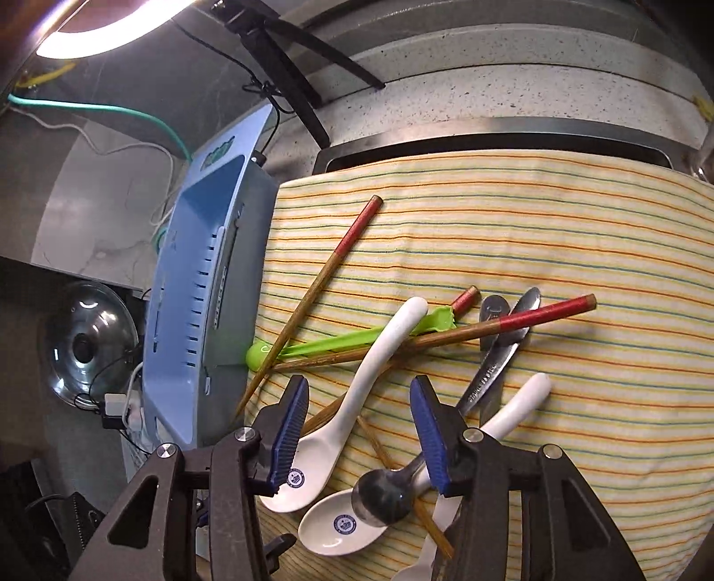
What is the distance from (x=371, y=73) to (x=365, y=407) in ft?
1.099

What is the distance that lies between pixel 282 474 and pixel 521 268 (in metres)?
0.138

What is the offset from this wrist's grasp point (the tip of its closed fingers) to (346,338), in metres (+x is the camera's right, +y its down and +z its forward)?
(-0.009, -0.019, 0.040)

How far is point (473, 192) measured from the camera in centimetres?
14.1

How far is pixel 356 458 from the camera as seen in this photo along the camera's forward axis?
15.5 cm

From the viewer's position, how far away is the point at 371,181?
6.99 inches

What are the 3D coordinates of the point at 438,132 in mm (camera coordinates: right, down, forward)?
(69, -153, 197)

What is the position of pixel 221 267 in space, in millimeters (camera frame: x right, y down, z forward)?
(-104, -32, 189)

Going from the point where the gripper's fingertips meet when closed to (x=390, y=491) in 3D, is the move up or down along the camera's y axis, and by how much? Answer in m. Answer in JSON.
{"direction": "down", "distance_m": 0.058}

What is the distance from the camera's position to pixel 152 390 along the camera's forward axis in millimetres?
260

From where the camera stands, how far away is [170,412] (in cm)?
22.7

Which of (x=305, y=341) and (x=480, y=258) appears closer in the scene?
(x=480, y=258)

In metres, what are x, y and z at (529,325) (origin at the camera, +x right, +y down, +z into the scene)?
(0.076, 0.007, 0.106)

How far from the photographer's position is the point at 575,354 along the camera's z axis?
0.332ft

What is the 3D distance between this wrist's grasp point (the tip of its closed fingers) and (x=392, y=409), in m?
0.033

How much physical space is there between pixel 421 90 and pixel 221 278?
268mm

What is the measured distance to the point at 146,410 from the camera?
26.0cm

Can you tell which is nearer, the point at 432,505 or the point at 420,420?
the point at 420,420

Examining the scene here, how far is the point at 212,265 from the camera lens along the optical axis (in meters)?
0.185

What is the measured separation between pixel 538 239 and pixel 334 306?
0.130 metres

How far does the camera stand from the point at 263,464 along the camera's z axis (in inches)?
2.71

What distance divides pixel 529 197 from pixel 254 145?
21.2 centimetres

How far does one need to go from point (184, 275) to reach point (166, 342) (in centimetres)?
9.1

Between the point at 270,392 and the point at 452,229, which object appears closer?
the point at 452,229

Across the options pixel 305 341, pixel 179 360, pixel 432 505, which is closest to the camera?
pixel 432 505

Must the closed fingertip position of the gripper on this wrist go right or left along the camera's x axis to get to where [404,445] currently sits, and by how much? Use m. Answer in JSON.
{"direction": "right", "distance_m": 0.024}

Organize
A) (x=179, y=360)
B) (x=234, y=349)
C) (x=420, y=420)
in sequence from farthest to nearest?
(x=179, y=360), (x=234, y=349), (x=420, y=420)
